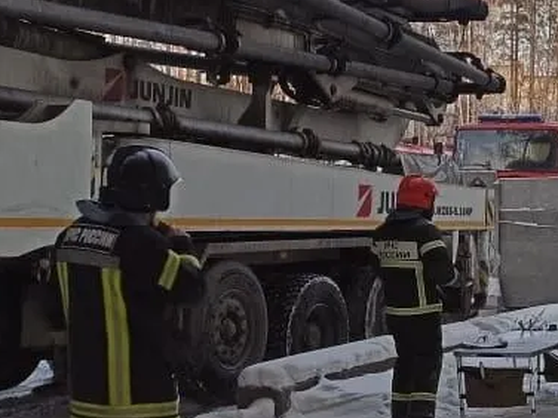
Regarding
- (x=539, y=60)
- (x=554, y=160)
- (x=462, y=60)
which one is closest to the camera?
(x=462, y=60)

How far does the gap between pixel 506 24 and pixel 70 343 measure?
47166 millimetres

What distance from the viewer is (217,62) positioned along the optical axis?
8943mm

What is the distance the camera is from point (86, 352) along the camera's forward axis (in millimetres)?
4204

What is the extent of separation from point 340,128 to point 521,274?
5.13 meters

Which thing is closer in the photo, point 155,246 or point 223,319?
point 155,246

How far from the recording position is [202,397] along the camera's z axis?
354 inches

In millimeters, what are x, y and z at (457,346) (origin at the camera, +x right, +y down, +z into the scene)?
(1161, 896, 8176)

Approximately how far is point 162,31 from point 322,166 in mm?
2117

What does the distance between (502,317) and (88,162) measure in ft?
21.8

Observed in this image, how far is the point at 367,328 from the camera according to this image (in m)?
11.0

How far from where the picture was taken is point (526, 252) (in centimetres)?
1521

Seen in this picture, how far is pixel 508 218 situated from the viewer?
15214 mm

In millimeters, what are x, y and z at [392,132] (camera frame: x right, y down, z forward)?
(1077, -728, 12015)

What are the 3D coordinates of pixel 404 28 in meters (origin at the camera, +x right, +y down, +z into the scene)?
(1.07, -1.55, 10.83)

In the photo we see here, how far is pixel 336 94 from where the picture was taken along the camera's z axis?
411 inches

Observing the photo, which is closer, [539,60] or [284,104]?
[284,104]

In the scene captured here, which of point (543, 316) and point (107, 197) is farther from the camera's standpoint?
point (543, 316)

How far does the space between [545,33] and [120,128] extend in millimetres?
44486

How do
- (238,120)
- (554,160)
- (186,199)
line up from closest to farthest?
(186,199) < (238,120) < (554,160)

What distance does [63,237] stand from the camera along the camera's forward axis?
4.28 m

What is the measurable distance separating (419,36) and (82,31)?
420 cm

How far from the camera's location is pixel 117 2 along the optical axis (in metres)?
8.20
